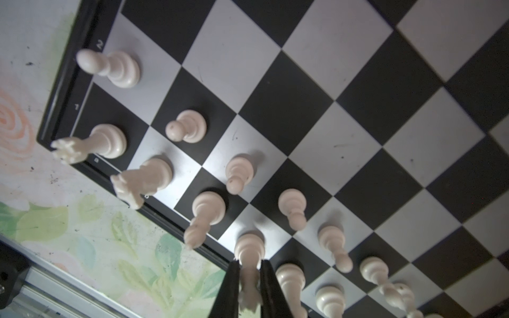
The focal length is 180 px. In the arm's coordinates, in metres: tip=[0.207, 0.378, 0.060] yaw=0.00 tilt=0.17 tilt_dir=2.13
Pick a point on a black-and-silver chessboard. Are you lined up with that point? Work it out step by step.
Black-and-silver chessboard: pixel (358, 110)
Going straight down, the gripper lands at: (247, 269)
Gap right in the image ≈ 0.055 m
Gap up in the image ≈ 0.075 m
Image right, in the arm's axes = (cos(yaw), sin(yaw)) = (cos(0.00), sin(0.00)) = (1.000, 0.000)
Image up, in the arm's axes = (-sin(yaw), cos(yaw)) = (0.000, 1.000)
Move = gap right · image right + gap up · image up = 0.055 · (1.000, 0.000) + 0.075 · (0.000, 1.000) = (0.055, 0.075) m
Target = tip + move = (0.207, 0.378) + (0.055, 0.075) = (0.262, 0.453) m
Length of the move = √(0.055² + 0.075²) = 0.093 m
Lined up (within 0.02 m)? 0.093 ≥ 0.02, so no
